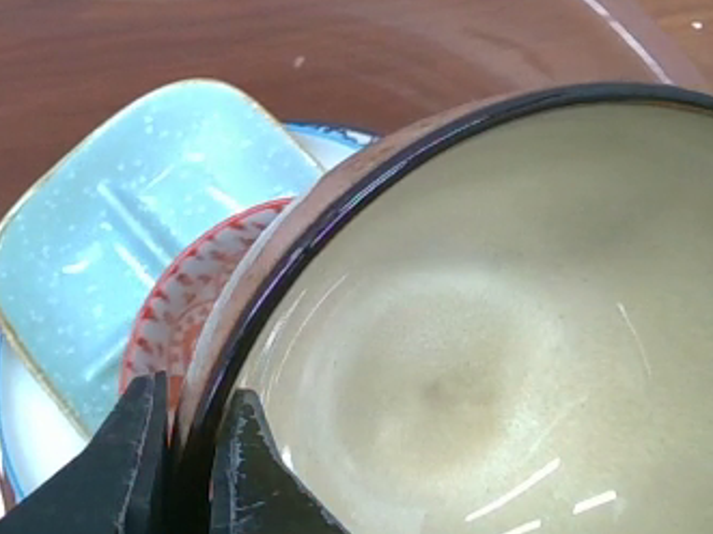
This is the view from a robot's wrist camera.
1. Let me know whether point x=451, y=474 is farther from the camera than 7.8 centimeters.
yep
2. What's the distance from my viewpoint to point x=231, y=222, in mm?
234 millimeters.
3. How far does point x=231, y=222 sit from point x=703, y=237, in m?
Somewhere around 0.123 meters.
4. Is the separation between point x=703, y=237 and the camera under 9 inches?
yep
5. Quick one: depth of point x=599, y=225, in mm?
Somewhere near 162 millimeters.
